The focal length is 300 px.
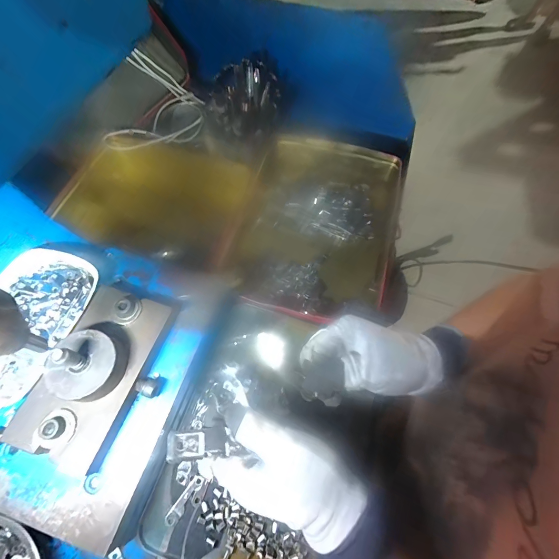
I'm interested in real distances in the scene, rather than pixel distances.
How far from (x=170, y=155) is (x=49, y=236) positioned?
0.257 m

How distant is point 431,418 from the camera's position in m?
0.288

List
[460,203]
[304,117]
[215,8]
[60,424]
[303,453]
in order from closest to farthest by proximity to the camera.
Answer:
[303,453]
[60,424]
[215,8]
[304,117]
[460,203]

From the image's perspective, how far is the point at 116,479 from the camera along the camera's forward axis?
260 millimetres

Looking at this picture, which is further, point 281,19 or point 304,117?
point 304,117

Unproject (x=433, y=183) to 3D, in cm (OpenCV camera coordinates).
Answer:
(82.0, -50.7, 160.3)

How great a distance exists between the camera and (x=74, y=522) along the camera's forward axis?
0.243 meters

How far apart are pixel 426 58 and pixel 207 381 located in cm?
254.5

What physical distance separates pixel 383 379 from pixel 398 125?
505mm

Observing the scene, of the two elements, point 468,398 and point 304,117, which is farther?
point 304,117

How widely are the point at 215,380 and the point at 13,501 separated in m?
0.184

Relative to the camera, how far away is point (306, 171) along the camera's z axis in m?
0.548

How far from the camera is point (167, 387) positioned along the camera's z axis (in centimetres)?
29.2

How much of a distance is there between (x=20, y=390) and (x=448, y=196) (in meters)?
1.879

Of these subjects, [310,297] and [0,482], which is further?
[310,297]

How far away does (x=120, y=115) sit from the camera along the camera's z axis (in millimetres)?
522

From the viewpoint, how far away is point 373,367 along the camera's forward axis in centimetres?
24.6

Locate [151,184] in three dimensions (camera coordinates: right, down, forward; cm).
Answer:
(-22.5, -16.7, 53.1)

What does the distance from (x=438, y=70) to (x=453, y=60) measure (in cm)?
23.1

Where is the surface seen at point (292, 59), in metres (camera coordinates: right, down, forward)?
(0.023, -0.374, 0.514)

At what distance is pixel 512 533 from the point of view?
182 mm

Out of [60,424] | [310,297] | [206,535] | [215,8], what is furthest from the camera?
[215,8]

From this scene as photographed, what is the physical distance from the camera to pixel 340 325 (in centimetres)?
27.1
